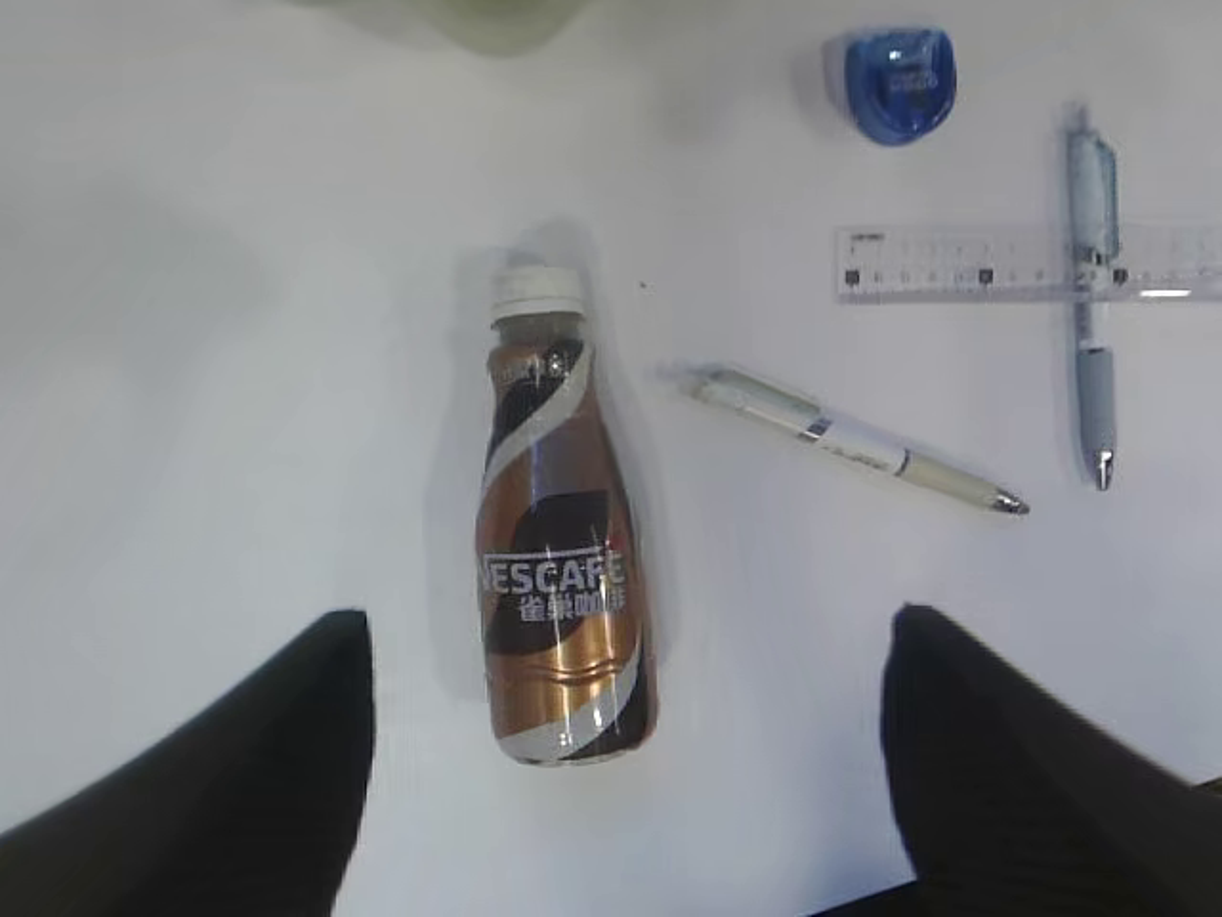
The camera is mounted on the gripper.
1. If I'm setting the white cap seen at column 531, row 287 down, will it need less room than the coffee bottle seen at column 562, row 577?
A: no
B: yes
B
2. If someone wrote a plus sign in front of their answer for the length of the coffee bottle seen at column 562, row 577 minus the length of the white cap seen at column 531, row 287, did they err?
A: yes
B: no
B
